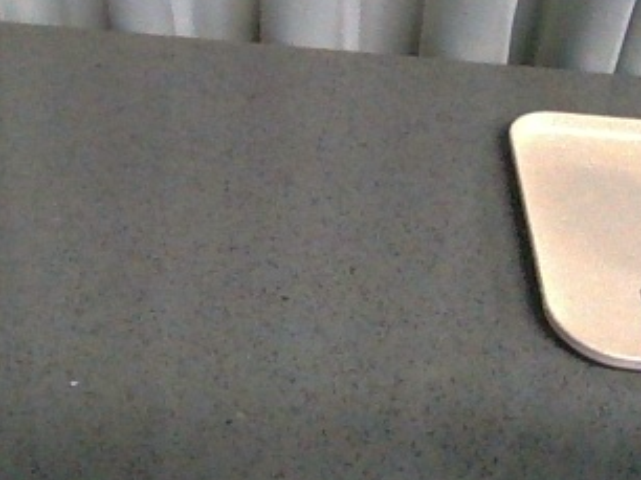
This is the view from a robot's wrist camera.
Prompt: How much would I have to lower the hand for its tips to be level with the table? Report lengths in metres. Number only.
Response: 0.236

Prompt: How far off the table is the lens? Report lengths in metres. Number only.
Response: 0.305

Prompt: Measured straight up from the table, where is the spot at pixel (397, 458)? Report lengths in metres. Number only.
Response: 0.000

